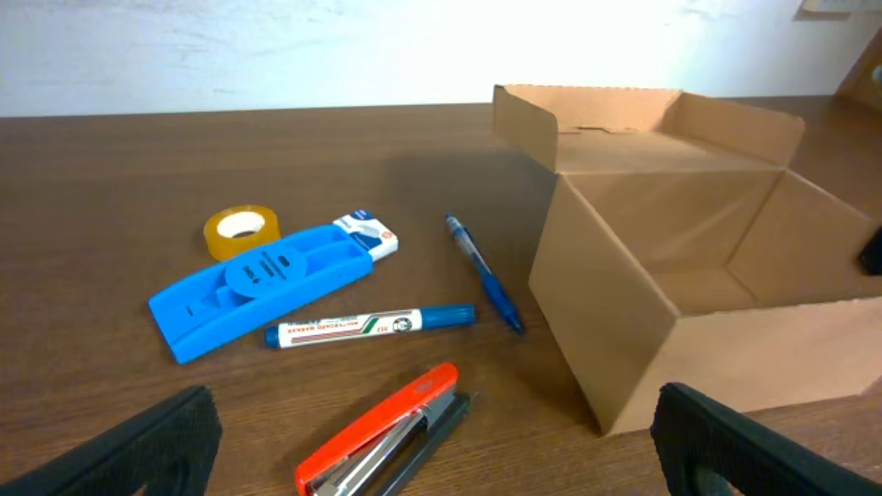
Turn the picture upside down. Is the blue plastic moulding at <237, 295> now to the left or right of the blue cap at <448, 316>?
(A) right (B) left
A

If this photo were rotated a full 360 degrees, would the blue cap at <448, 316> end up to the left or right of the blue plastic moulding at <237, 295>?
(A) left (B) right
B

